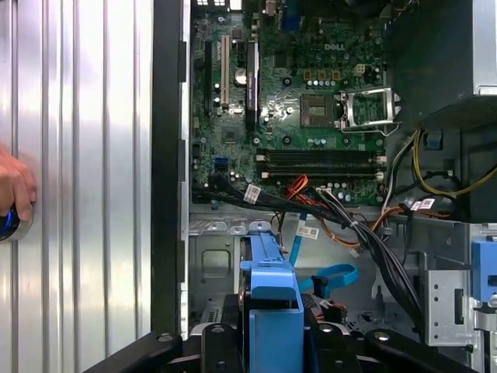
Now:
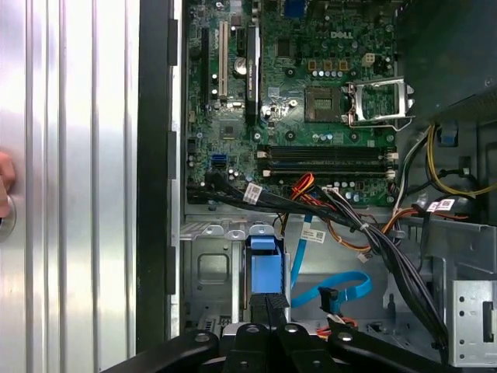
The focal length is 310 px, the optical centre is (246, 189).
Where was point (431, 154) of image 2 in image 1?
[416, 157]
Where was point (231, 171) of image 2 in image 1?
[232, 173]
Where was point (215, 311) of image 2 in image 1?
[218, 303]
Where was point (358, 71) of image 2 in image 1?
[350, 80]
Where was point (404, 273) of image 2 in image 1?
[389, 266]
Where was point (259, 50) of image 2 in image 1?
[258, 63]
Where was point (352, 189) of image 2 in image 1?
[344, 189]
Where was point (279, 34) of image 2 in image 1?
[277, 46]
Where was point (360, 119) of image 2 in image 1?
[352, 125]
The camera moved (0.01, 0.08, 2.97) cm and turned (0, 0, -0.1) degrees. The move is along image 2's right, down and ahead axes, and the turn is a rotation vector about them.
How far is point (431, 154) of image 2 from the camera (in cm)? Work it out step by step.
In image 1: (416, 157)
Lens distortion: small
Corrected for the turn = (416, 157) rotated by (0, 0, 0.1) degrees = (416, 157)
Parallax in x = 416 - 431 = -15 px
Pixels from centre = 416 - 246 = 170 px
Depth = (focal length * move right - pixels from centre * move ahead) / parallax = (310 * 0.01 - 170 * 2.97) / (-15) = (3.1 - 504.9) / (-15) = -501.8 / (-15) = 33.5 cm
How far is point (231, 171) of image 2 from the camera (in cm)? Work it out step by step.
In image 1: (232, 173)
Lens distortion: small
Corrected for the turn = (232, 173) rotated by (0, 0, 0.1) degrees = (232, 173)
Parallax in y = 173 - 171 = 2 px, too small to triangulate
Depth by eye ~ 34.8 cm
